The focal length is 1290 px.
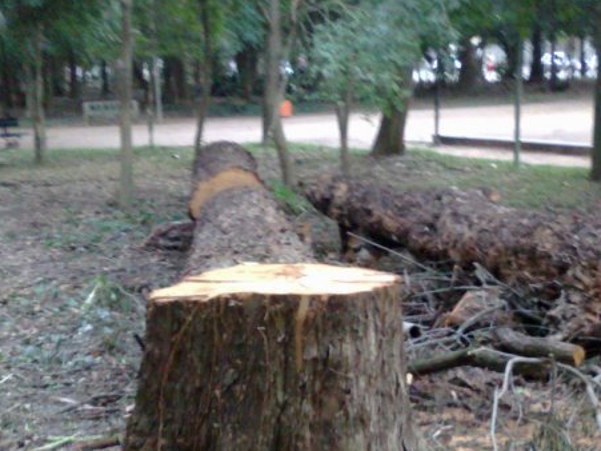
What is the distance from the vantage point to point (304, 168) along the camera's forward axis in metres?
18.8

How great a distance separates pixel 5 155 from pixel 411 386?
17.9 m

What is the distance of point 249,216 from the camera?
8706 millimetres

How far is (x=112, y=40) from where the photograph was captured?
918 inches

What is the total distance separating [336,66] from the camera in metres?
11.9

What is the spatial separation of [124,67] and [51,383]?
7665 mm

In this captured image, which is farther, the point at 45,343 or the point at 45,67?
the point at 45,67

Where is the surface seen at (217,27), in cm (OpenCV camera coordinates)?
(-128, -307, 2038)

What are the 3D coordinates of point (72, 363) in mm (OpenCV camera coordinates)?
(-1316, 799, 7493)

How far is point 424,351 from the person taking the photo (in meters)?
6.88

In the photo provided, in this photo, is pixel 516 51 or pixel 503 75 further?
pixel 503 75

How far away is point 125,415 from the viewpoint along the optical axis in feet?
20.9

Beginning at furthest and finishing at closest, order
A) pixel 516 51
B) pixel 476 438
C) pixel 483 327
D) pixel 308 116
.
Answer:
pixel 308 116 → pixel 516 51 → pixel 483 327 → pixel 476 438

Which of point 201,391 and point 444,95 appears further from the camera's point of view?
point 444,95

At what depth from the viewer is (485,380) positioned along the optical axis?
6647 mm

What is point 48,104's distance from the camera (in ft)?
134

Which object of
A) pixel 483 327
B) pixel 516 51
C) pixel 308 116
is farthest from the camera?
pixel 308 116

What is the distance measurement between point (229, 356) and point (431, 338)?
2.84m

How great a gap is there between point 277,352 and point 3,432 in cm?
237

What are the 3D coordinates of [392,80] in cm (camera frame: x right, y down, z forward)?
(88, -137, 1234)

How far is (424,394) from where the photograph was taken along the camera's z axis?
6549mm

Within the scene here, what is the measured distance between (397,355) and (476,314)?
8.60 ft

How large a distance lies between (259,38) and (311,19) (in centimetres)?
1228
